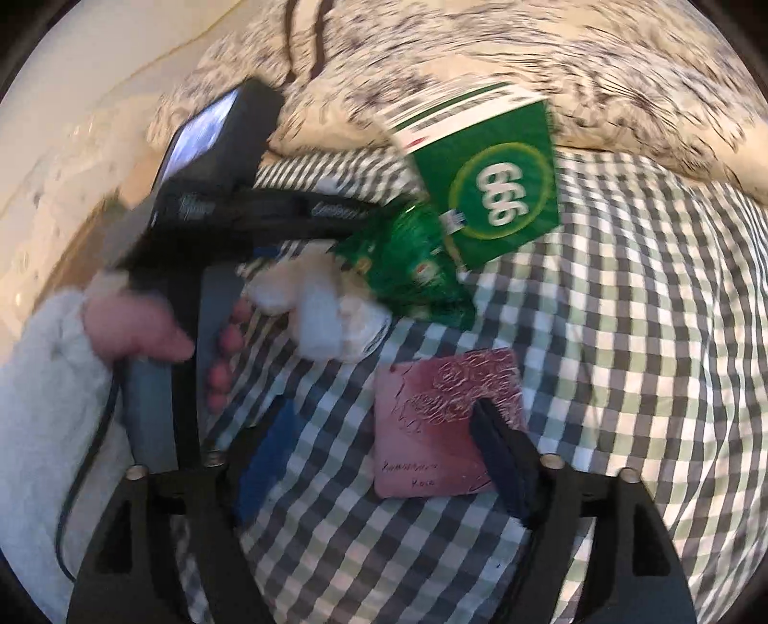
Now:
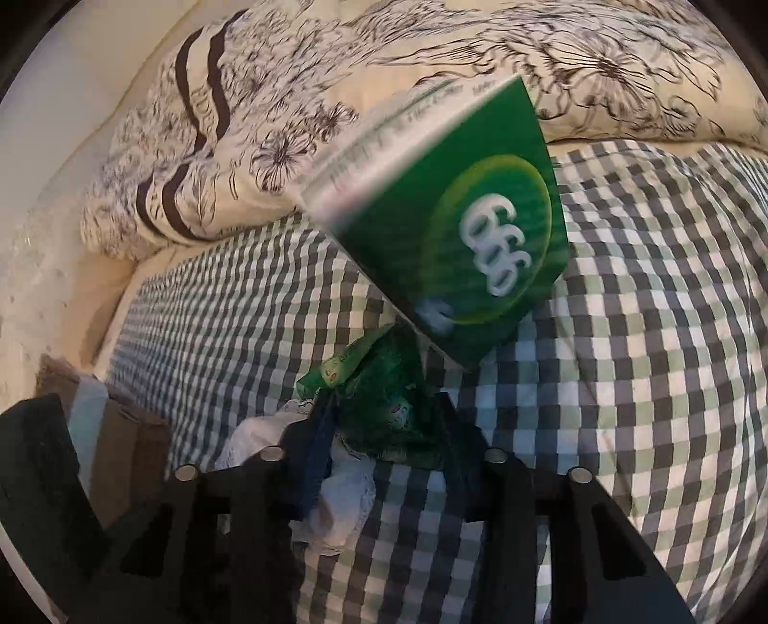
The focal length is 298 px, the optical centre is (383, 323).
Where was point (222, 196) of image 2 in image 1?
[311, 119]
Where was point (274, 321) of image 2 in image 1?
hidden
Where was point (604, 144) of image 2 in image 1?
[621, 155]
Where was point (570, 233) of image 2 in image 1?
[575, 198]
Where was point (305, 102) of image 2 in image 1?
[401, 66]
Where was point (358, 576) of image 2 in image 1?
[342, 406]
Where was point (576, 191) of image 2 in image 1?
[589, 179]
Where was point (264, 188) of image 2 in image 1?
[350, 121]
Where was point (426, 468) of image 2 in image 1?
[428, 320]
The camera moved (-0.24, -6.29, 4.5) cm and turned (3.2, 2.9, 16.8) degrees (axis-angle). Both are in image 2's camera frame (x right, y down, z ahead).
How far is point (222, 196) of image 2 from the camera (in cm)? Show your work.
In image 1: (311, 119)
Lens distortion: too large to triangulate
Depth by eye ~ 24.9 cm
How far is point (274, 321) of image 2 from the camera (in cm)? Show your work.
In image 1: hidden, so can't triangulate
Depth by eye ~ 20.6 cm
